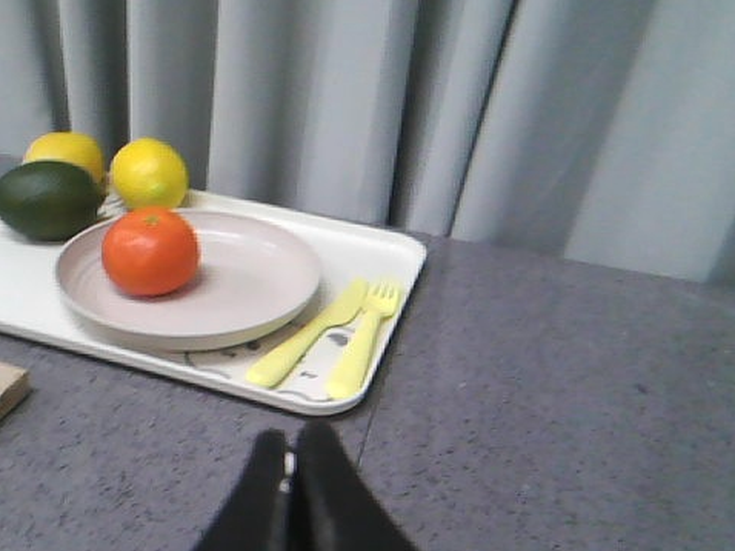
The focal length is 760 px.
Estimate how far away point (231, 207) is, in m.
0.721
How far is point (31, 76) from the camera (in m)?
0.774
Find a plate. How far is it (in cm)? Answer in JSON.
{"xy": [257, 277], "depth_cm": 61.3}
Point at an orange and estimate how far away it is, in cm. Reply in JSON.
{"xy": [151, 254], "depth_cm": 53.8}
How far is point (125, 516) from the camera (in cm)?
38.5
